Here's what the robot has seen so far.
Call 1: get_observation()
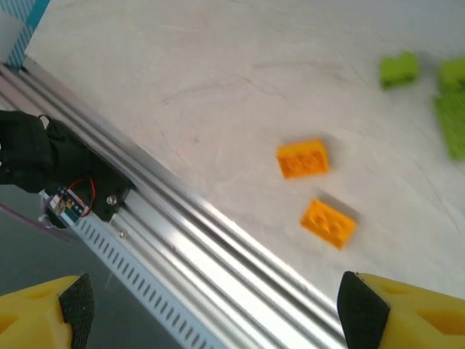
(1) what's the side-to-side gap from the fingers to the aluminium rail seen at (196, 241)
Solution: Looks like 0.019 m to the left.
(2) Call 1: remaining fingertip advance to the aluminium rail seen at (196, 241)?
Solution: I'd say 0.260 m.
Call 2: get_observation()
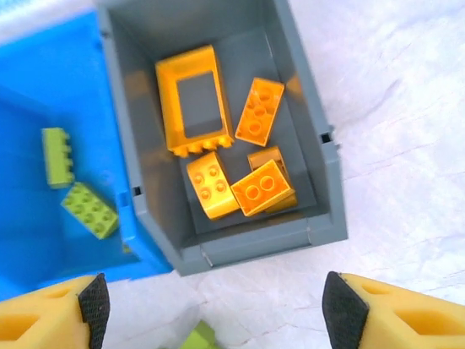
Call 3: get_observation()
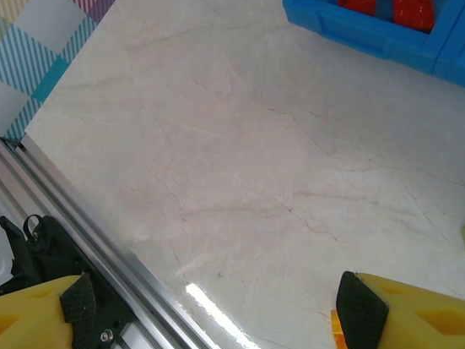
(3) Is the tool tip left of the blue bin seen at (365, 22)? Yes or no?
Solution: yes
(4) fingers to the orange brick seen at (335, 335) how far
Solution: That's about 0.217 m.
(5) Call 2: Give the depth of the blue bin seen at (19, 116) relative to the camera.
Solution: I'd say 0.365 m.
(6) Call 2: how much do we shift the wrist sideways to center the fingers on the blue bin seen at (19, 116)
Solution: Around 0.213 m to the left.
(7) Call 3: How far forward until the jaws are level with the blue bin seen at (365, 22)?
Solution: Around 0.250 m forward.
